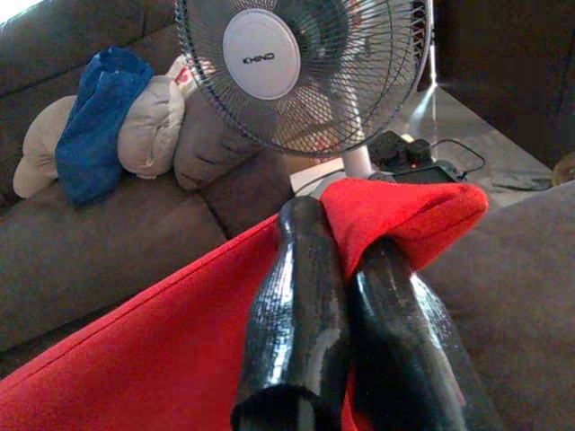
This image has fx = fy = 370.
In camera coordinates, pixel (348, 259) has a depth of 65 mm.
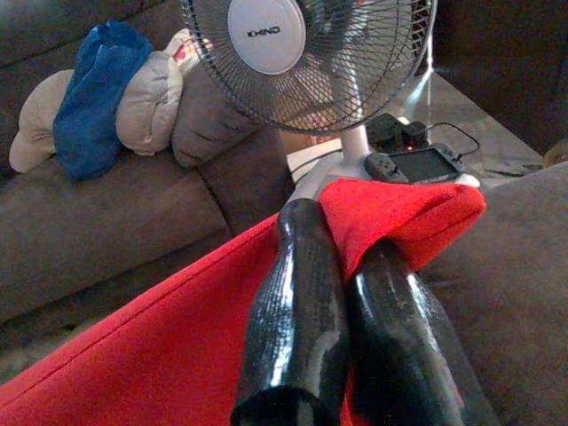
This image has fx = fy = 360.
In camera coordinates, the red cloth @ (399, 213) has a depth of 66 mm.
